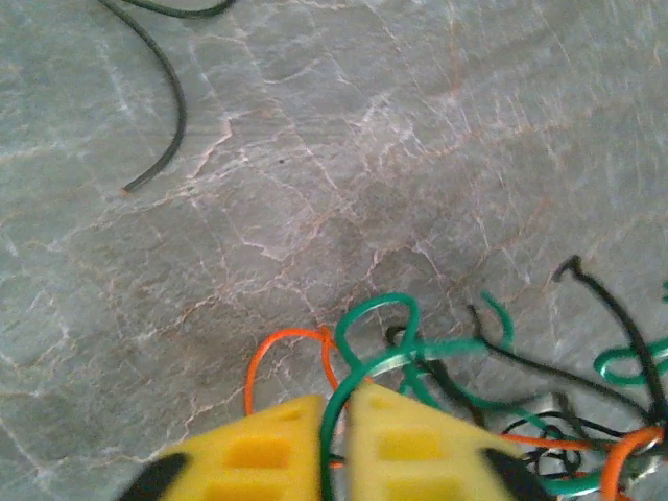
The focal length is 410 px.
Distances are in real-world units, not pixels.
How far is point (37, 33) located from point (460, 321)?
0.144m

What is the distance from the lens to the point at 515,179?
5.86 inches

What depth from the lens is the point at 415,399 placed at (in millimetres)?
136

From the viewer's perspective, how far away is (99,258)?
0.102 meters

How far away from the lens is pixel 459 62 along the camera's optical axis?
139 mm

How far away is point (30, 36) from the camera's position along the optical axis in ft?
0.312

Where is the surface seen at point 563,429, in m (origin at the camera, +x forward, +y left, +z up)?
(0.161, -0.093, -0.070)

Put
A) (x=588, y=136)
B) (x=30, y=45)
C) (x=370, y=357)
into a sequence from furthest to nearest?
(x=588, y=136), (x=370, y=357), (x=30, y=45)

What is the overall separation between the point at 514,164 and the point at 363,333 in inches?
3.26

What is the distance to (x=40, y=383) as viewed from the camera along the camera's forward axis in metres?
0.098

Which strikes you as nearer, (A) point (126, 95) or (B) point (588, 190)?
(A) point (126, 95)

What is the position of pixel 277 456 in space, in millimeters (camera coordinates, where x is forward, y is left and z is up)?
(65, 8, -33)

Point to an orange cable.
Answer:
(293,334)

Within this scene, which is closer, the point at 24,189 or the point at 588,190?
the point at 24,189

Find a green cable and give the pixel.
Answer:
[386,299]

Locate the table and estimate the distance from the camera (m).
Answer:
(314, 157), 0.121 m

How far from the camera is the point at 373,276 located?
129 mm

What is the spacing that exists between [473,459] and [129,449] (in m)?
0.087

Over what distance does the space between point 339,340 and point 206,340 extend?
0.039 m

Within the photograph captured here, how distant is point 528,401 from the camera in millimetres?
154
